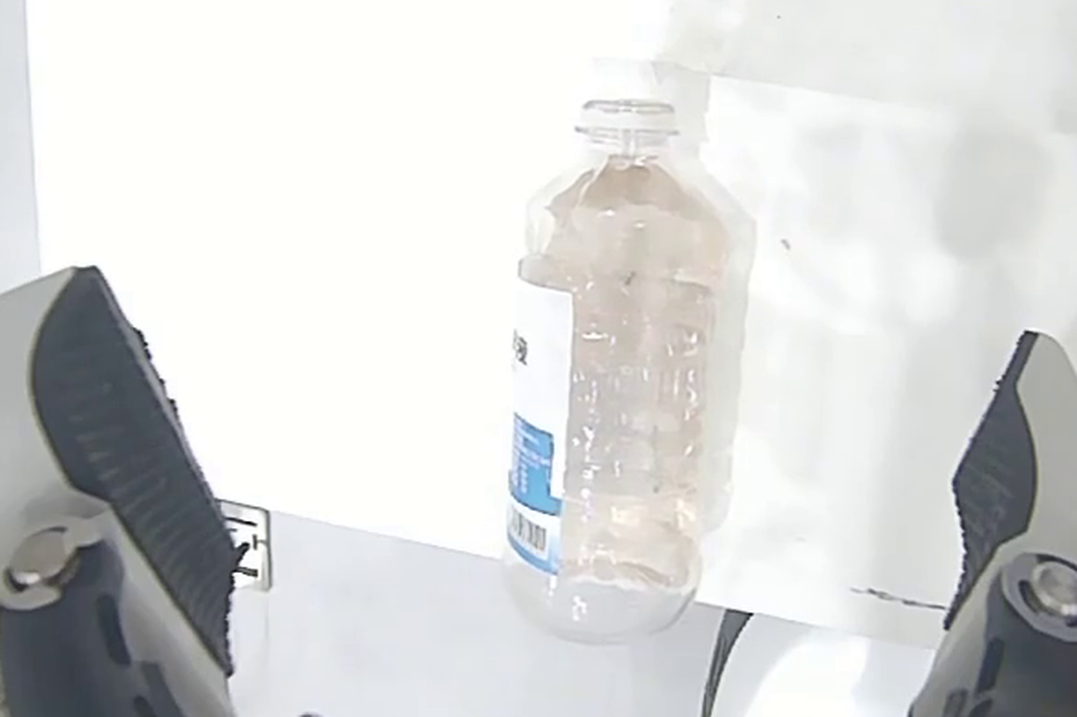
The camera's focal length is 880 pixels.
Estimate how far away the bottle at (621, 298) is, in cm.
28.5
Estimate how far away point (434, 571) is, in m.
1.076
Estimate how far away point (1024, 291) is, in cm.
28.1
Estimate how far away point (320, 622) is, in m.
1.130
